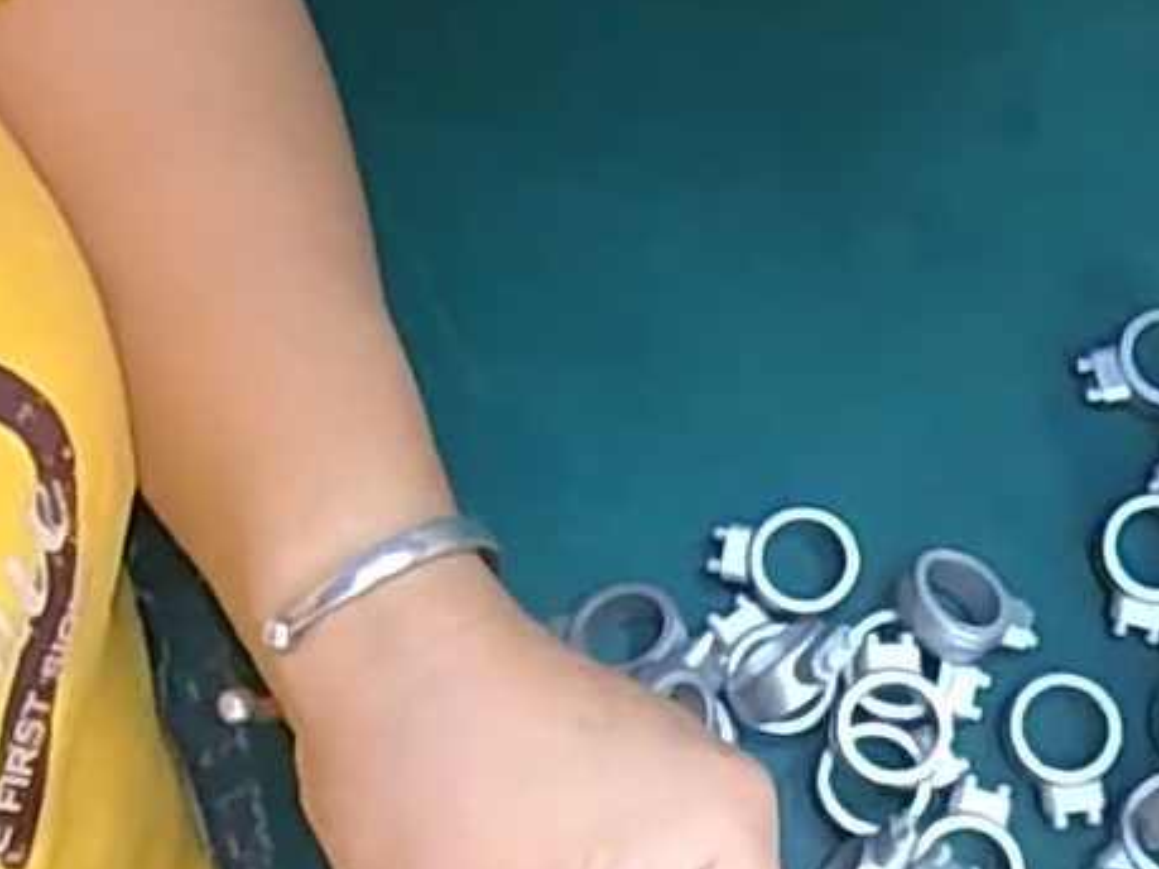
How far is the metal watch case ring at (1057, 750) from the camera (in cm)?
35.0
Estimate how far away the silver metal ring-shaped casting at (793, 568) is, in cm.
36.1
